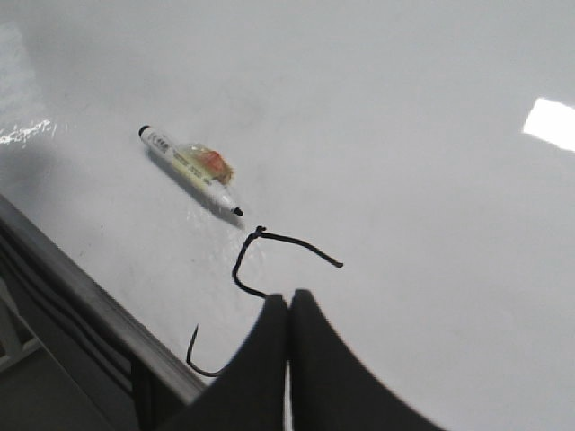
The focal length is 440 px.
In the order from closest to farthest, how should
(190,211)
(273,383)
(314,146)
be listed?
(273,383), (314,146), (190,211)

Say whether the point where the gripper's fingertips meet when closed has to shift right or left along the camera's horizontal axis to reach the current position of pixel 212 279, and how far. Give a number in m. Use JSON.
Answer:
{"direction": "left", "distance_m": 0.063}

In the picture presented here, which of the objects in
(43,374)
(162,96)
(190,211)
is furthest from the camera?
(43,374)

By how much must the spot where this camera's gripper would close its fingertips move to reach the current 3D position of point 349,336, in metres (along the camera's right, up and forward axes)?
(0.039, -0.056, 0.181)

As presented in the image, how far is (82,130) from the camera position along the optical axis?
0.440 metres

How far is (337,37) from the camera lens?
1.155 feet

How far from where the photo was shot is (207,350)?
33.4cm

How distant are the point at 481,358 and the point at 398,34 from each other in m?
0.232

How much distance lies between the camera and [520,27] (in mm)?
299

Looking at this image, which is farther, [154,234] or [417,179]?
[154,234]

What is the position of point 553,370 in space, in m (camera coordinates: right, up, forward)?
(0.149, -0.093, 0.251)

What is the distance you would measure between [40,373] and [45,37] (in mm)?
1168

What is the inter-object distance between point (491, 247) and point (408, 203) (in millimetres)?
59

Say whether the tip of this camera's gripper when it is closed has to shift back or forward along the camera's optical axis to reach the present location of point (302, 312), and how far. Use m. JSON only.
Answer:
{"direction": "back", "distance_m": 0.018}

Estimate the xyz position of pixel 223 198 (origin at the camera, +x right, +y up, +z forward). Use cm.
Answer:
(-5.1, 0.5, 33.2)

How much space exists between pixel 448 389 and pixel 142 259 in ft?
0.838

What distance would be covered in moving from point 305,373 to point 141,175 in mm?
351

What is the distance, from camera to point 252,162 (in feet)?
1.175

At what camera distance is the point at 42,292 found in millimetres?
608

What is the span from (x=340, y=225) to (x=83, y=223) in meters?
0.247

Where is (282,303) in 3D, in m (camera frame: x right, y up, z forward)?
(-0.002, -0.023, 0.105)

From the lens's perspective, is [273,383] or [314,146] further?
[314,146]

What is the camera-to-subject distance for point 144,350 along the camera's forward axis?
350 mm

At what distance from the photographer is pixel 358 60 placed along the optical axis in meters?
0.340

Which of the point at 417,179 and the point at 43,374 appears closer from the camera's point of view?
the point at 417,179

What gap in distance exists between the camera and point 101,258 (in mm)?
393

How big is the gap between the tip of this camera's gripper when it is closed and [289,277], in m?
0.208
